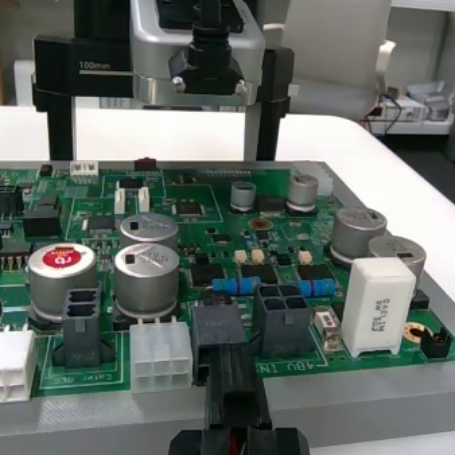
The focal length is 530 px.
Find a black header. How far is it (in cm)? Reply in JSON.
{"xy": [218, 325], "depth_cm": 13.3}
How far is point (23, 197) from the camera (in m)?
0.21
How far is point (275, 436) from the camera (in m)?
0.10
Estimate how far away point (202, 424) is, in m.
0.12
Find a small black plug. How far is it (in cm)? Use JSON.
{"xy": [233, 382], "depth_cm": 11.3}
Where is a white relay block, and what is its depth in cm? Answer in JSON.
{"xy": [377, 303], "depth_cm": 13.4}
